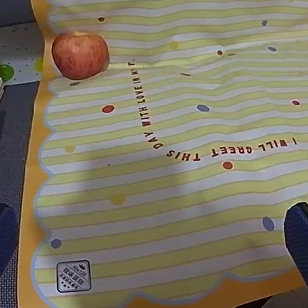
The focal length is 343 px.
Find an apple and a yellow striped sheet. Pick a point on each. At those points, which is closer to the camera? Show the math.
Apple: at (80, 56), depth ~ 45.7 cm
Yellow striped sheet: at (201, 12), depth ~ 50.7 cm
Compare the depths: 45.7 < 50.7
Closer to the camera: apple
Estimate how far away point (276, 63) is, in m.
0.494
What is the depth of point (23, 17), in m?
0.463
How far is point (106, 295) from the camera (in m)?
0.246
